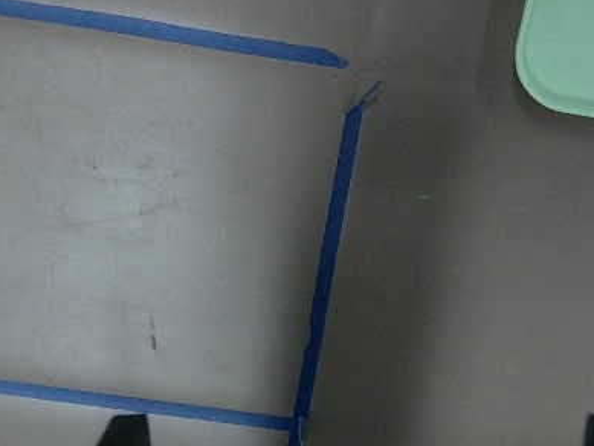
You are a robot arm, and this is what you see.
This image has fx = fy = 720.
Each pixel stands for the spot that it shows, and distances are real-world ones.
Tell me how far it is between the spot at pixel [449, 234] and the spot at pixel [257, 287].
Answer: 12.5 centimetres
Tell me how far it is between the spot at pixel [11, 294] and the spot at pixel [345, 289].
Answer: 21.1 centimetres
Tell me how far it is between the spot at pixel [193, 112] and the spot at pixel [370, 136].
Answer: 10.7 centimetres
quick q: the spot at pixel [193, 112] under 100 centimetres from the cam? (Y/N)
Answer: Y
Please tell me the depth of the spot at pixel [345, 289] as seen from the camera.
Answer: 45.4 centimetres
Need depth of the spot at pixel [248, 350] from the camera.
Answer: 46.3 centimetres
